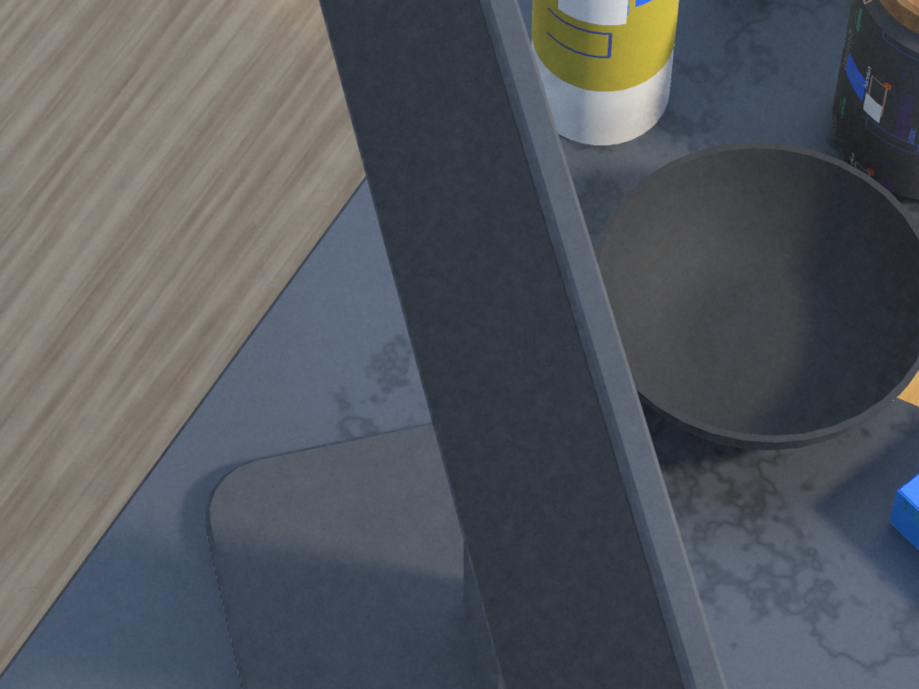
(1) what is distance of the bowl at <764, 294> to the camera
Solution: about 1.37 m
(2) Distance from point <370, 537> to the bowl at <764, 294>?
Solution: about 0.20 m
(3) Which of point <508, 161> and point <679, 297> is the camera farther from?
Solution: point <679, 297>
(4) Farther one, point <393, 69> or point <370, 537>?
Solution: point <370, 537>
